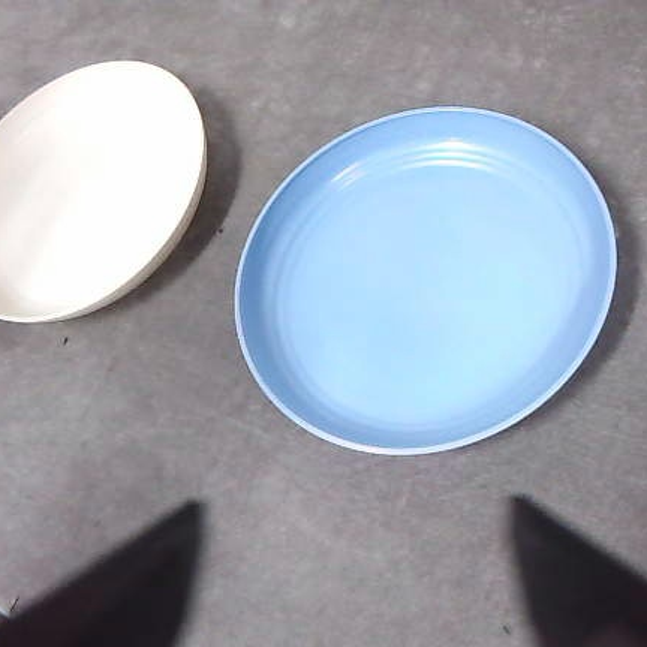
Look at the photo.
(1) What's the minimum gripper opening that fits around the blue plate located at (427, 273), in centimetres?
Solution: 19.6 cm.
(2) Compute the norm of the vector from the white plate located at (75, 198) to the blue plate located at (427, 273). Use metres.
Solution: 0.262 m.
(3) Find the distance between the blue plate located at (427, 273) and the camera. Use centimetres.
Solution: 36.9 cm.
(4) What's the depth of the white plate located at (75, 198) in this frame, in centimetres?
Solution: 47.0 cm.
